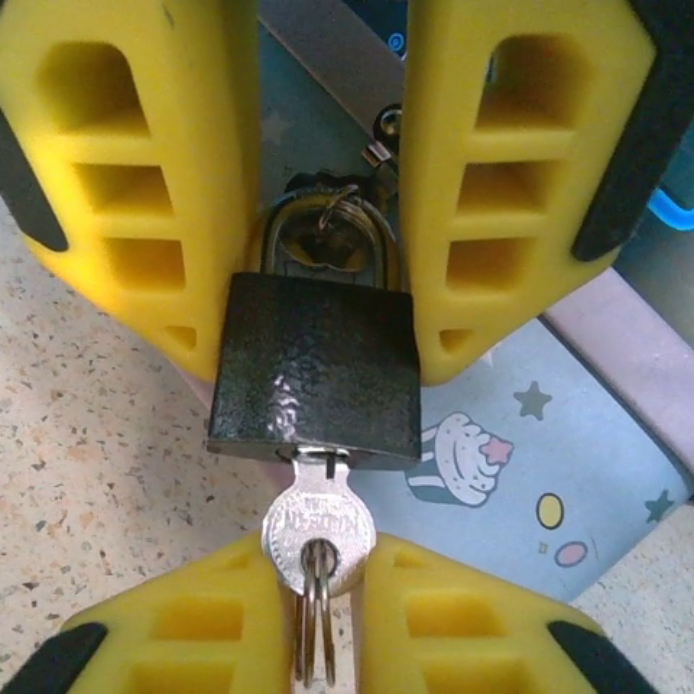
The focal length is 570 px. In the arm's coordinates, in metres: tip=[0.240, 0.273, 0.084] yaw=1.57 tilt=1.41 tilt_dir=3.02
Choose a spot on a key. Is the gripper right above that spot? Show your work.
Key: at (315, 528)
Where the gripper would land: (322, 563)
Gap right in the image ≈ -0.010 m
Gap up in the image ≈ -0.004 m
Image right, in the arm's axes = (cos(yaw), sin(yaw)) = (cos(1.57), sin(1.57)) = (0.001, 1.000)
Image up, in the arm's axes = (-sin(yaw), cos(yaw)) = (-1.000, 0.001)
Move = gap right * image right + gap up * image up = -0.010 * (0.001, 1.000) + (-0.004) * (-1.000, 0.001) = (0.004, -0.010) m
Target = tip + move = (0.240, 0.273) + (0.004, -0.010) = (0.244, 0.263) m
Length of the move = sqrt(0.004^2 + (-0.010)^2) = 0.011 m
Lined up (within 0.02 m)? 0.011 < 0.02, so yes
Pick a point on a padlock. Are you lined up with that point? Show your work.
Padlock: at (313, 383)
Where the gripper would land: (322, 563)
Gap right in the image ≈ -0.019 m
Gap up in the image ≈ 0.010 m
Image right, in the arm's axes = (cos(yaw), sin(yaw)) = (cos(1.57), sin(1.57)) = (0.001, 1.000)
Image up, in the arm's axes = (-sin(yaw), cos(yaw)) = (-1.000, 0.001)
Move = gap right * image right + gap up * image up = -0.019 * (0.001, 1.000) + 0.010 * (-1.000, 0.001) = (-0.010, -0.019) m
Target = tip + move = (0.240, 0.273) + (-0.010, -0.019) = (0.230, 0.254) m
Length of the move = sqrt((-0.010)^2 + (-0.019)^2) = 0.021 m
Lined up (within 0.02 m)? 0.021 >= 0.02, so no
